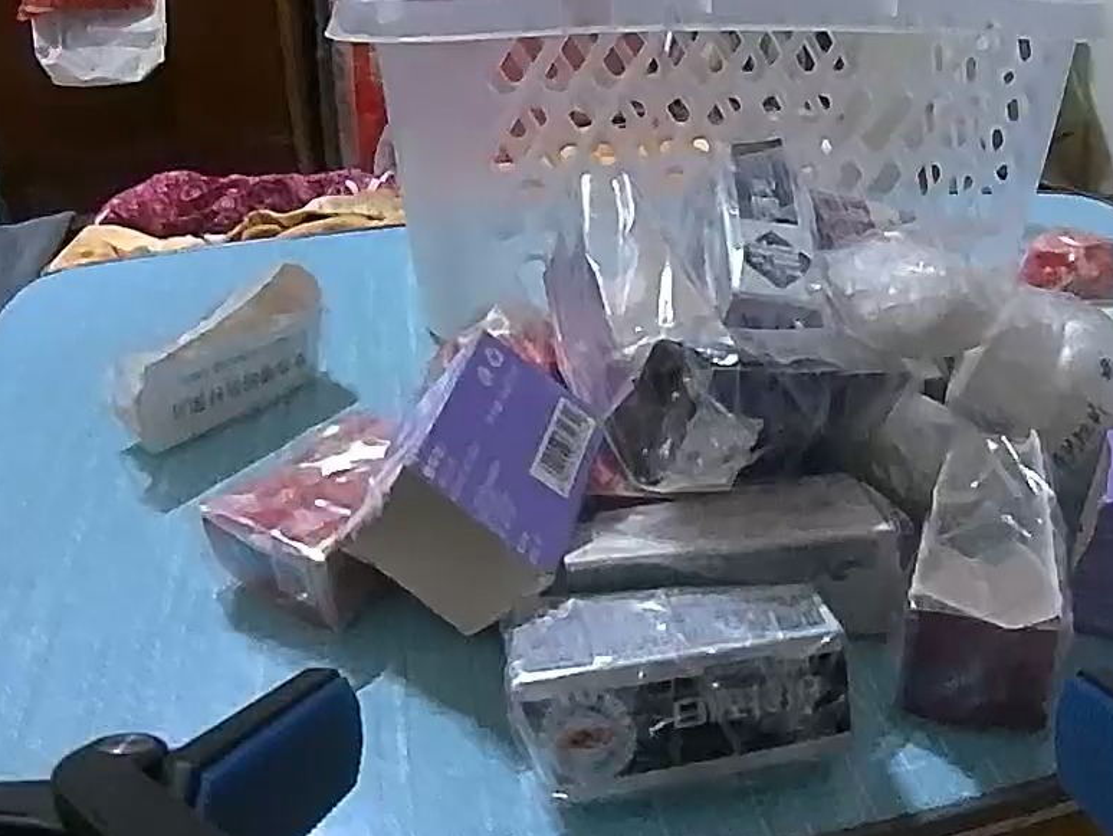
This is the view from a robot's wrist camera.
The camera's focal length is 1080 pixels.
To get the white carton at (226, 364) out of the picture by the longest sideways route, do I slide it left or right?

right

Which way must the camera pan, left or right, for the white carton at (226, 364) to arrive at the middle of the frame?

left

